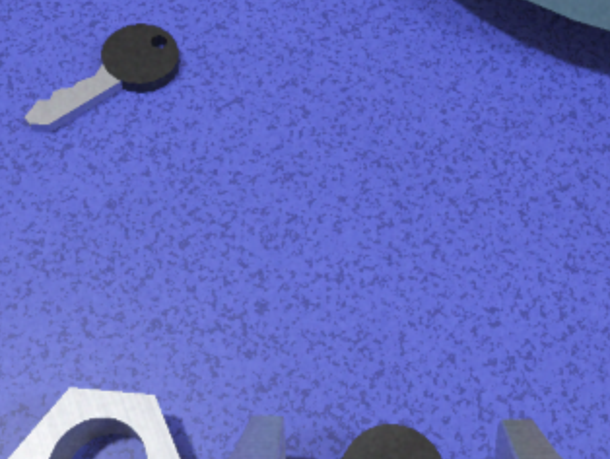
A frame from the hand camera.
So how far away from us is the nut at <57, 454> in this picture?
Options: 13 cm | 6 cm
13 cm
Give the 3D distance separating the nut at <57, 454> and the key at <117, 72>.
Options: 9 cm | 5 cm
9 cm
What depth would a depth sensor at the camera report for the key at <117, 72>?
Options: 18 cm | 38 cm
18 cm
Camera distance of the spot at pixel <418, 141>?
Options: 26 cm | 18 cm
18 cm
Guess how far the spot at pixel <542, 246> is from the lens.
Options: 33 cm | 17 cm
17 cm
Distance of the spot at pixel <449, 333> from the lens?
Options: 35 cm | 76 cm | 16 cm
16 cm
